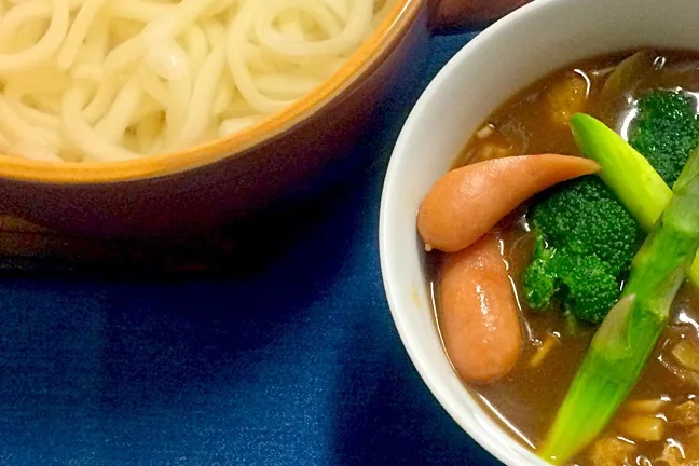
Q: Width across the sliced sausage located at (489, 195), please. (in m)
A: 0.015 m.
Q: Length of the sliced sausage located at (489, 195)? (in m)
A: 0.044 m.
Q: How far is the sliced sausage located at (489, 195) from where the picture was taken? (in m)
A: 0.347 m.
